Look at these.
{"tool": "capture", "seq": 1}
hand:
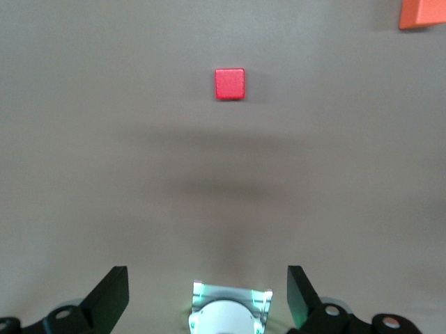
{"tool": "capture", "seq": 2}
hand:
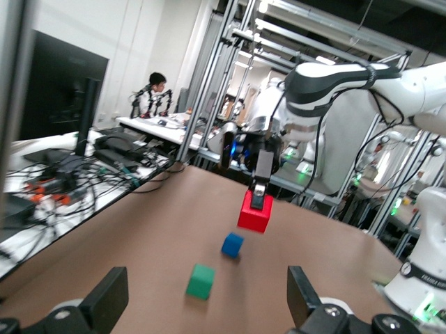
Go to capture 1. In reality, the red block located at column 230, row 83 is 52 mm wide.
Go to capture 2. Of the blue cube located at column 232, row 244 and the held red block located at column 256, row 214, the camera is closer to the held red block.
